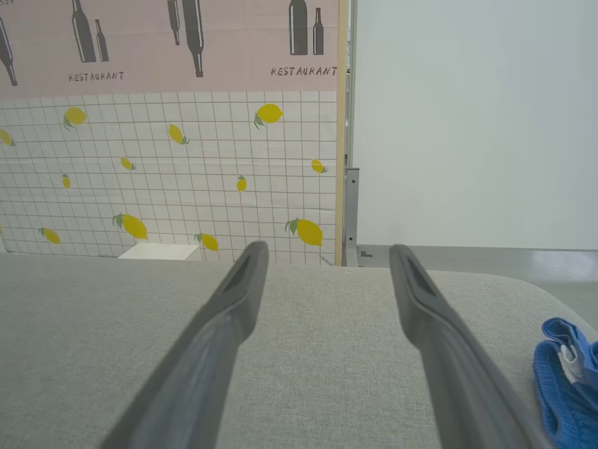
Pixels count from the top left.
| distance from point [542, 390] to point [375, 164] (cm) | 87.6 |
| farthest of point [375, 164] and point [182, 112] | point [375, 164] |
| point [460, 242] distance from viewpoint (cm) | 109.2 |
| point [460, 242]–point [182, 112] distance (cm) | 101.5 |
